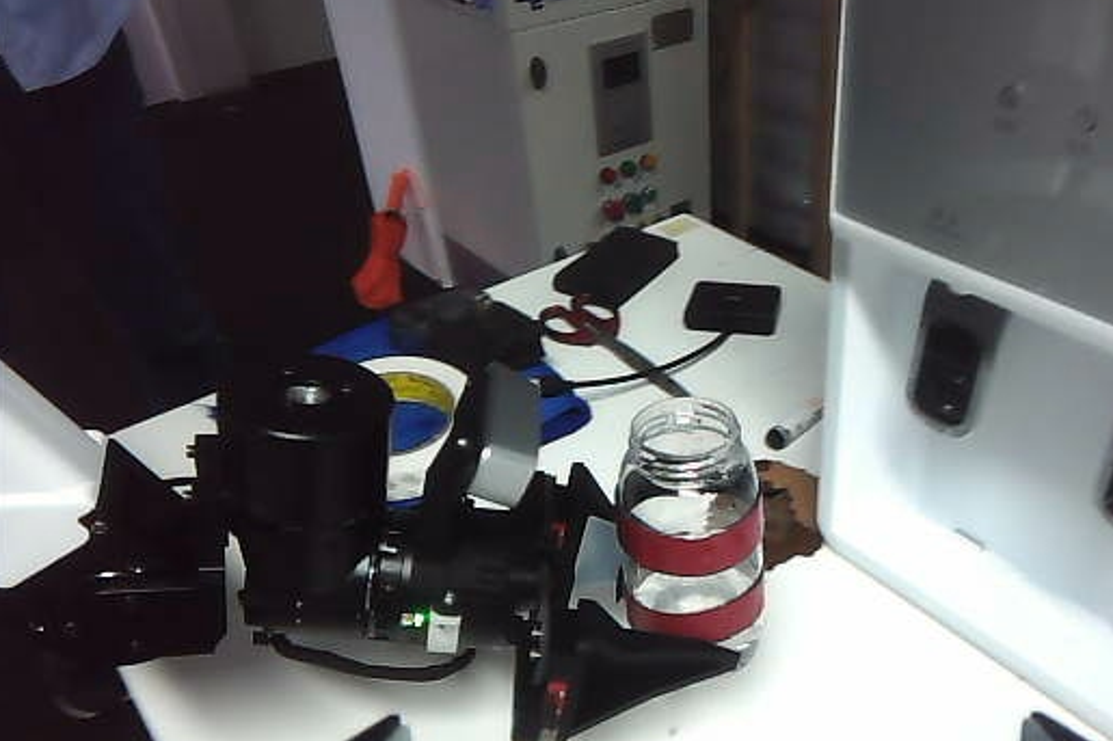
**The blue cloth at (57, 14): which way does the bottle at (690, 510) have to move to get there, right or left?**
Left.

**Assess: is the bottle too wide for a finger spread of 0.2 metres?**
No.

**In the frame, which way do you look from the tape roll to find the bottle: down or up?**
Down.

**Is the bottle at a larger or smaller distance from the camera than the blue cloth at (57, 14)? Say farther or closer.**
Closer.

**The blue cloth at (57, 14) is the goal: which vertical direction on screen gets the bottle there?**
Up.

**relative to the tape roll, is the bottle left or right in the picture?**
Right.

**Which is it for the tape roll to reach the blue cloth at (57, 14): farther from the camera, or closer to it?**
Farther.

